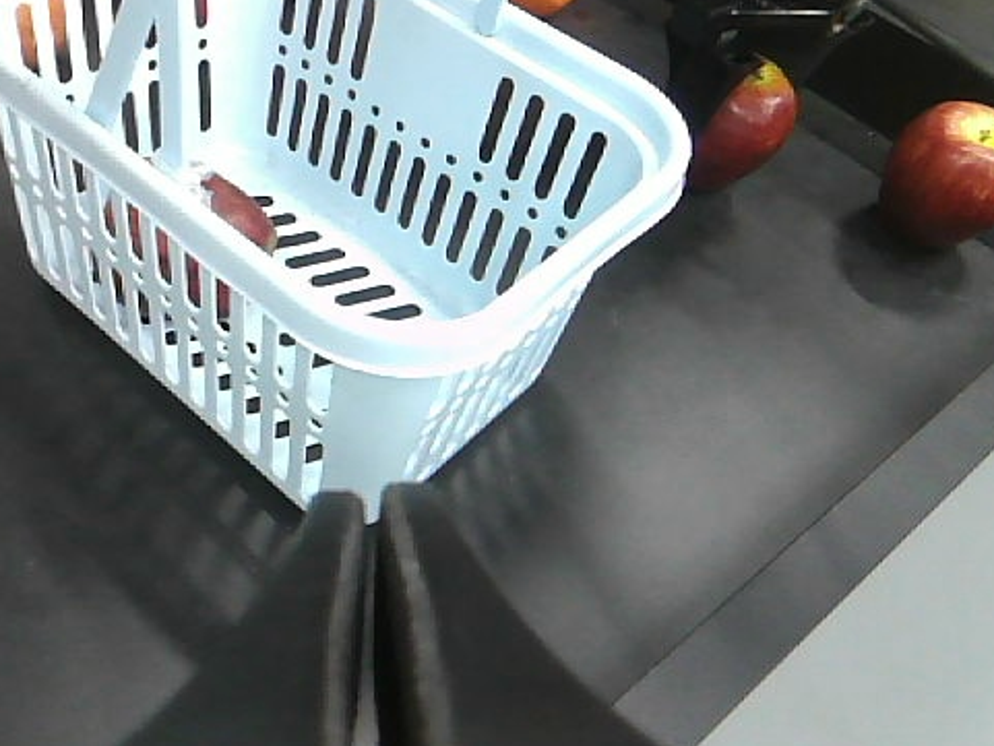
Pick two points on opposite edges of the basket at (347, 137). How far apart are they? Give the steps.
True size ≈ 24.4 cm
Endpoints: (59, 292), (550, 29)
Size in pixels = sqrt((550 - 59)^2 + (292 - 29)^2) = 557 px
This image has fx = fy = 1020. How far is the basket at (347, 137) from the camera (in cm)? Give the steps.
Depth = focal length * true size / size in pixels = 1020 * 24.4 / 557 = 44.7 cm
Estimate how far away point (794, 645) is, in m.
0.385
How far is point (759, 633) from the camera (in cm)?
39.3
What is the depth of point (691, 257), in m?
0.580
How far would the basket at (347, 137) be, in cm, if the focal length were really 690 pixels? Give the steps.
Depth = focal length * true size / size in pixels = 690 * 24.4 / 557 = 30.2 cm
